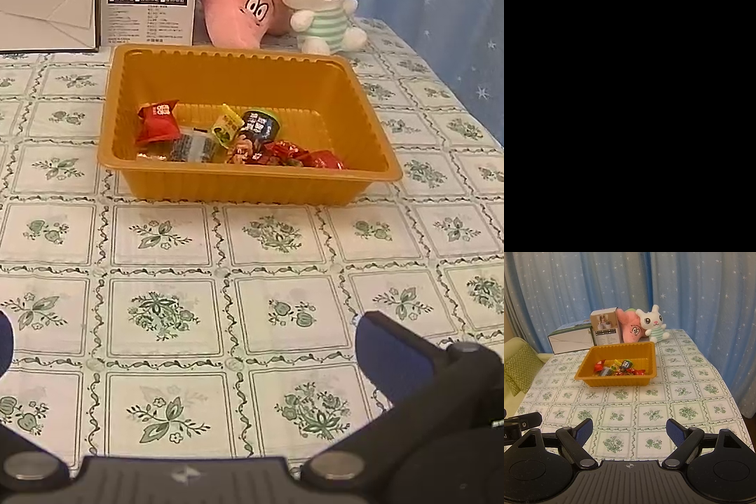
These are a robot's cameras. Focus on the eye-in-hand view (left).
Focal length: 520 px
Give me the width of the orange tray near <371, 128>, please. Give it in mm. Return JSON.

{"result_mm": 269}

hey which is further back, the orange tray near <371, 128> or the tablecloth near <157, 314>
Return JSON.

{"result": "orange tray"}

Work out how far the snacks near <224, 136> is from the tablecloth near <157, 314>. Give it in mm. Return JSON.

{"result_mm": 212}

